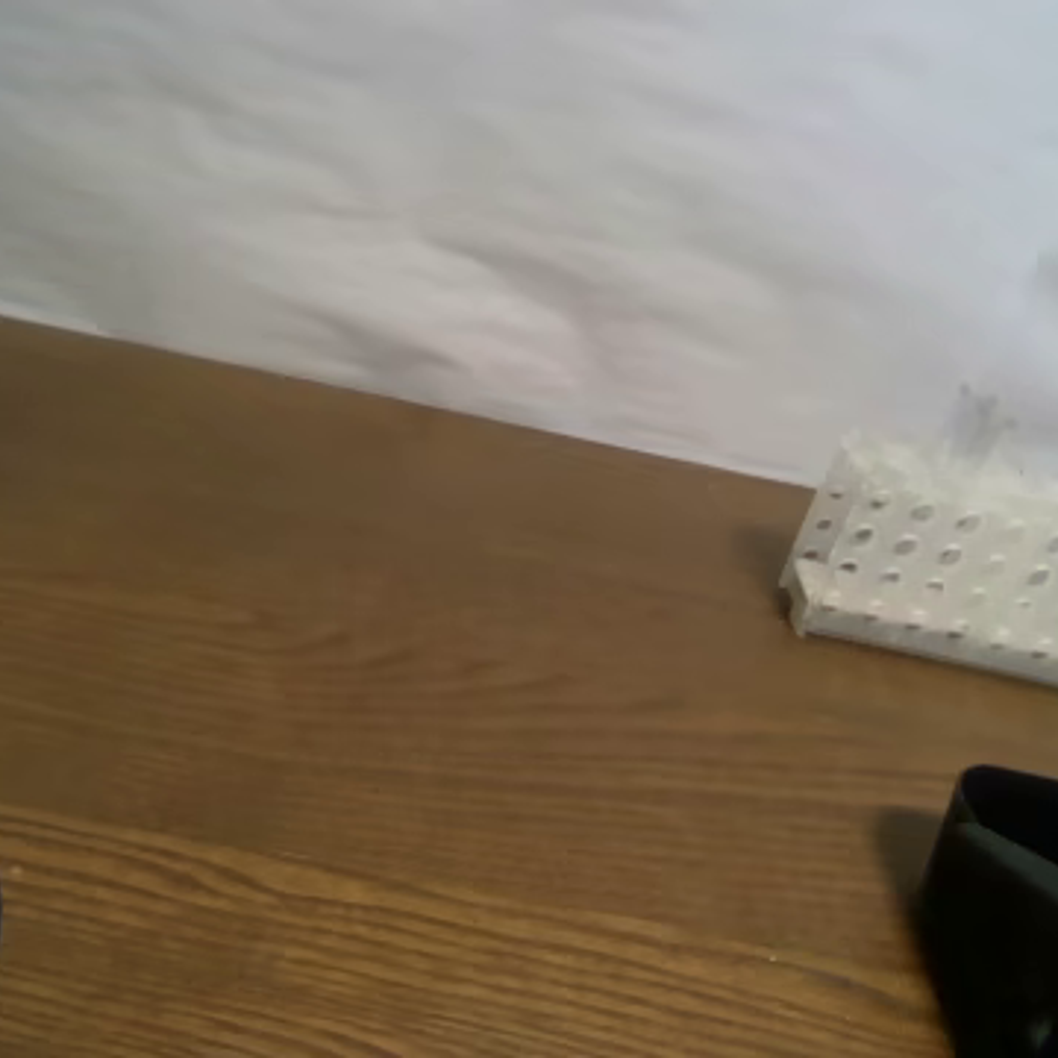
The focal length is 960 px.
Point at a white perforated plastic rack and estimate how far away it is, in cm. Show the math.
Location: (974, 568)
Edges: (982, 664), (1022, 480)
Span in the image = √((1022 − 982)² + (664 − 480)²) = 188 px
Actual span ≈ 9.4 cm
Distance = focal length × actual span / span in the image = 960 × 9.4 / 188 = 48.0 cm
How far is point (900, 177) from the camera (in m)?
0.546
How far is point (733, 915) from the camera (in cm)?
32.1
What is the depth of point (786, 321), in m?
0.593
